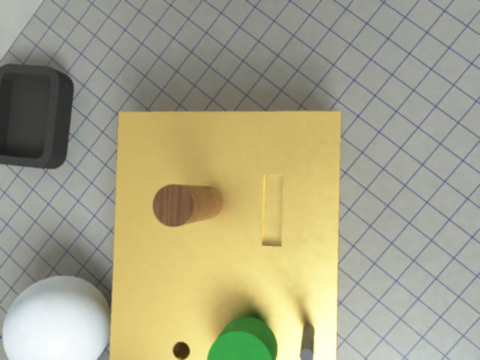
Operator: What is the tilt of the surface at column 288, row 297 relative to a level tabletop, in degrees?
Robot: 0
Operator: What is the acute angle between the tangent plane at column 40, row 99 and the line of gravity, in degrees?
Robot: 90
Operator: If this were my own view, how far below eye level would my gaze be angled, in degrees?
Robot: 79
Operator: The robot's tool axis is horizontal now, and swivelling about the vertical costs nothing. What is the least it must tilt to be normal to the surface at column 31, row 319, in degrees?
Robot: 67
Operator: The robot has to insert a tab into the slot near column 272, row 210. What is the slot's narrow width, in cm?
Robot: 1.1
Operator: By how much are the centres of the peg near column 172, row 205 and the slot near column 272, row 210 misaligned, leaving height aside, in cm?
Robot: 3.9
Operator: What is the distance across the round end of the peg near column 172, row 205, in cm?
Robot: 2.0
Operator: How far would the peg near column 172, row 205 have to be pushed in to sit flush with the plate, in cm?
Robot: 6.1
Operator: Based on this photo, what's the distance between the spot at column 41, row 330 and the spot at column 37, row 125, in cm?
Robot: 15.2
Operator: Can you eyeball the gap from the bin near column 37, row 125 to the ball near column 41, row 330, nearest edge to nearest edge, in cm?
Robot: 7.9
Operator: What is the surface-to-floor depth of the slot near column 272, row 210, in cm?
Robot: 0.5
